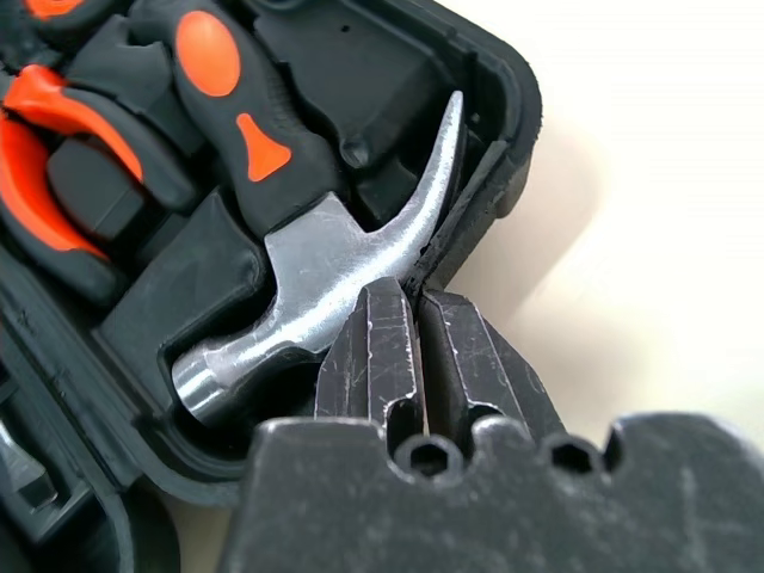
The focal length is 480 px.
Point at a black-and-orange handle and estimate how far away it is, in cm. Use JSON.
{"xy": [282, 167], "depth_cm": 10.7}
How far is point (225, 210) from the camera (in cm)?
11.2
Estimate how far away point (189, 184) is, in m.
0.144
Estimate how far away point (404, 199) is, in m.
0.107
